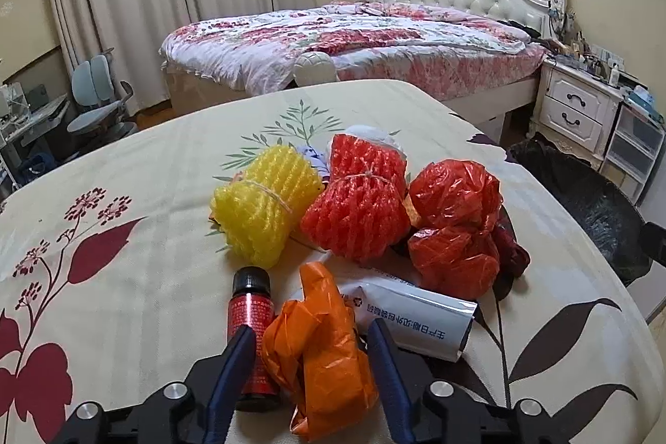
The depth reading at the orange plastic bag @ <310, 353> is 11.0 cm.
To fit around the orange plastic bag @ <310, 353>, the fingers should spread 3.6 cm.
